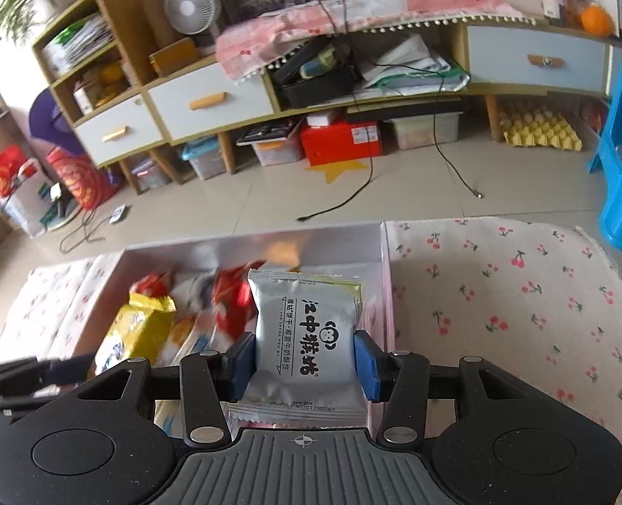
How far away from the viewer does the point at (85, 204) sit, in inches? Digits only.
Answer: 49.3
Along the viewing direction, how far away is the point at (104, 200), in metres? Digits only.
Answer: 1.268
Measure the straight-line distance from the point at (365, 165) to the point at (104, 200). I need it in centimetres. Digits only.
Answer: 113.6
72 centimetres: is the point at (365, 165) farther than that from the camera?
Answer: Yes
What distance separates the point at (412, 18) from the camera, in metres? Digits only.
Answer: 0.633
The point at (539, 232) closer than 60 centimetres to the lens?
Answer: Yes
